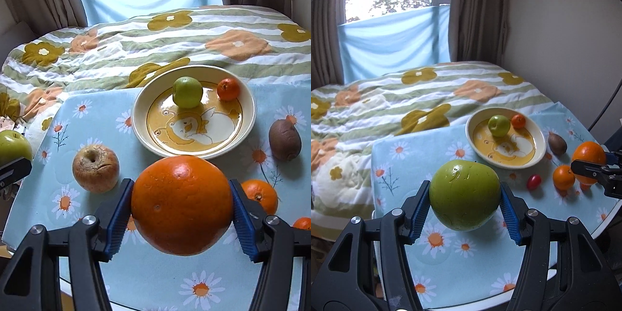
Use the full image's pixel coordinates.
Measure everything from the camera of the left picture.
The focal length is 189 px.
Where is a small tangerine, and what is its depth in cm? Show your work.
Pixel: (228, 89)
Opposite edges: (224, 79), (233, 100)
Size in the image = sqrt((233 - 224)^2 + (100 - 79)^2) = 23 px
Actual size ≈ 3.8 cm
Depth = focal length * actual size / size in the image = 189 * 3.8 / 23 = 31.2 cm
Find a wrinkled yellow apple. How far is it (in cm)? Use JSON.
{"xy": [96, 168], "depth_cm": 22.9}
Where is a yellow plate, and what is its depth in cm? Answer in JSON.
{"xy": [249, 122], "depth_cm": 25.9}
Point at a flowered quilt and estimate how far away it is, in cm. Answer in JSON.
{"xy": [148, 48], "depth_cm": 83.2}
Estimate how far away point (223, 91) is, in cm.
30.2
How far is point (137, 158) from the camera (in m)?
0.296
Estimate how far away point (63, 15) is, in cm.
108.5
